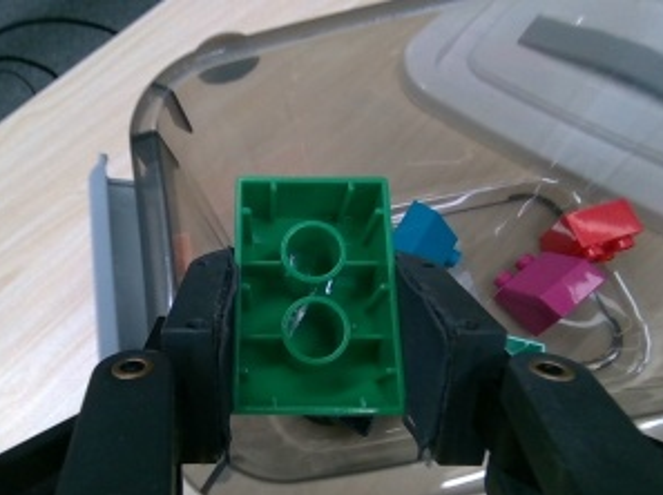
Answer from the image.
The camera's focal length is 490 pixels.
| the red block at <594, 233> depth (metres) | 0.235 |
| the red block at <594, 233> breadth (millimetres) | 25 |
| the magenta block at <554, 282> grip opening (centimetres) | 4.0 |
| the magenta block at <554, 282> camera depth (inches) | 8.9 |
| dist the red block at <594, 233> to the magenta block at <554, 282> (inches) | 1.4 |
